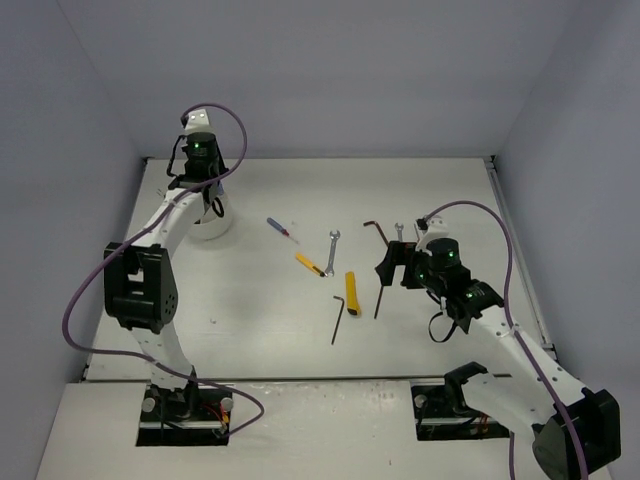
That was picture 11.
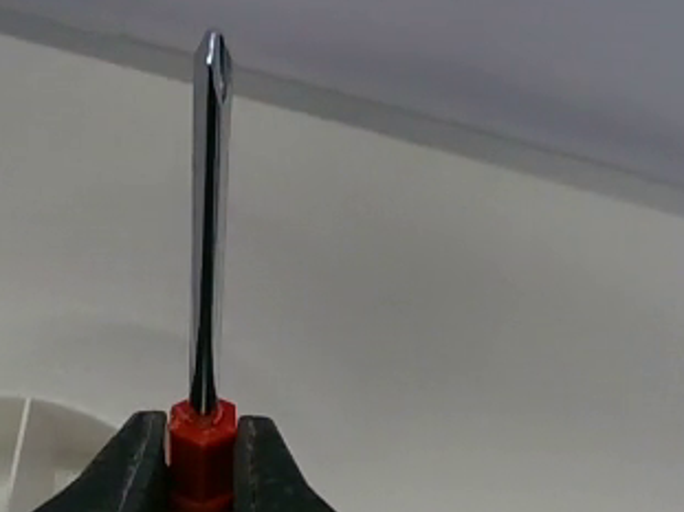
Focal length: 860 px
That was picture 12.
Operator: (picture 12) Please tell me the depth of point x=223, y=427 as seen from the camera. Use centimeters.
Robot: 12.9 centimeters.
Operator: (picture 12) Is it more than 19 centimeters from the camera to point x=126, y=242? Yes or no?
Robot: Yes.
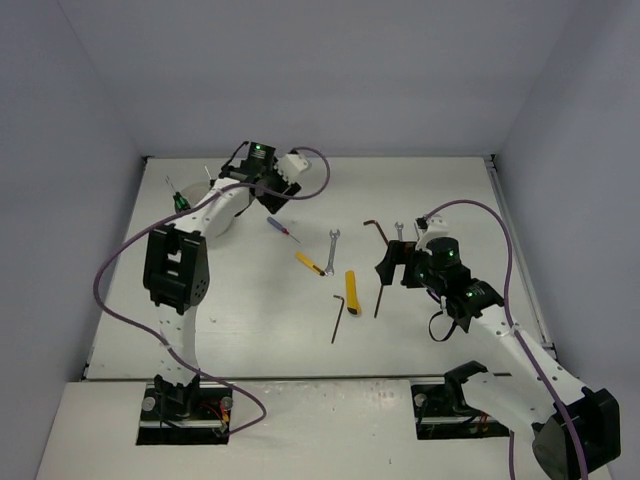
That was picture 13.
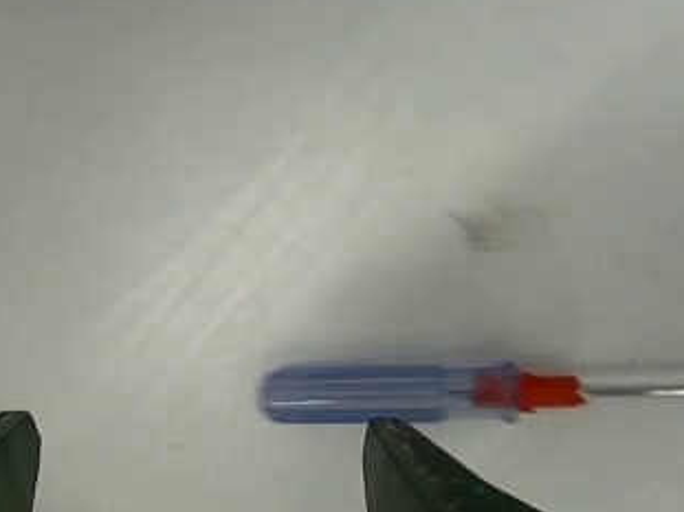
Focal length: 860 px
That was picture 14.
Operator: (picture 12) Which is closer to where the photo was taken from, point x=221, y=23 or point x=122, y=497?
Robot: Point x=122, y=497.
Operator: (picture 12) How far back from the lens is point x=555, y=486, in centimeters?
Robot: 35.3 centimeters.
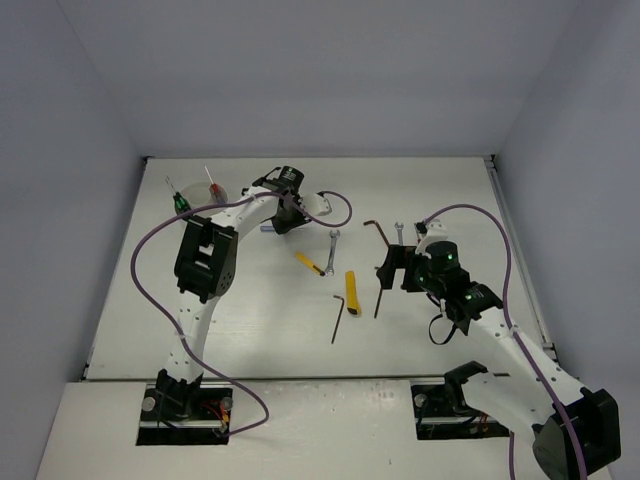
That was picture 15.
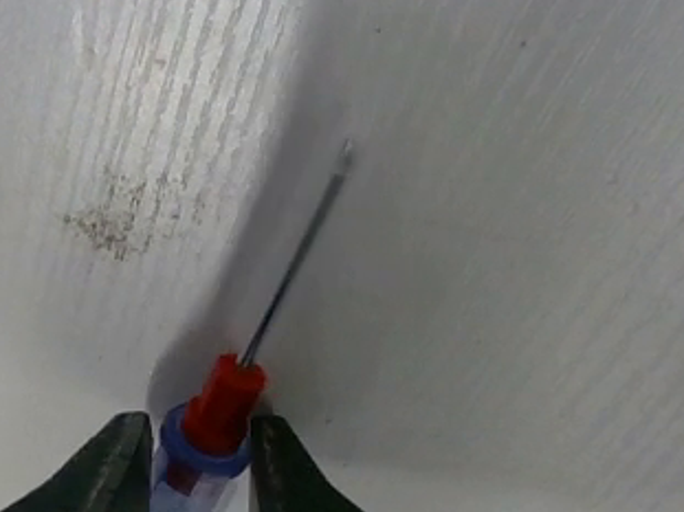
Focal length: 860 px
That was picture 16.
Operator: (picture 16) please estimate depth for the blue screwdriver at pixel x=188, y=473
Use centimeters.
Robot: 13.9 centimeters.
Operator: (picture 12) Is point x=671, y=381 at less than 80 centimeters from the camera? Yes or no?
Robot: Yes.
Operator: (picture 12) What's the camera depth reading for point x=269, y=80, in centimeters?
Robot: 41.2 centimeters.
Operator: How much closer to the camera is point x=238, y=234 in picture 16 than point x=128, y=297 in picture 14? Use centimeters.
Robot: 12.8 centimeters.
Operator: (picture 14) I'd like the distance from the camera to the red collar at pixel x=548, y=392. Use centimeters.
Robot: 22.9 centimeters.
